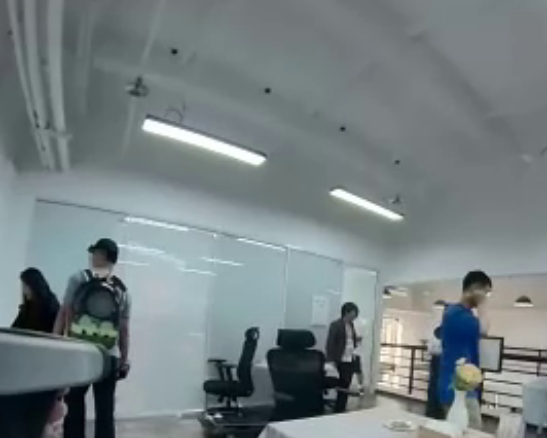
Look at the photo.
(1) Not the pixel distance, the real one: how far is the spot at 383,256 from the spot at 237,99?
Solution: about 360cm
(2) Along the viewing direction, how far away is the spot at 235,95?
Solution: about 360cm
(3) How far is the spot at 237,99 from where the picture was taken?
Solution: about 362cm
(4) What's the distance to the spot at 323,122 from the camera position?
Solution: about 400cm
(5) From the spot at 274,338, how far is the spot at 212,73?
Solution: about 331cm
(6) Roughly how much farther back than the spot at 274,338 is the spot at 383,256?
Solution: about 131cm
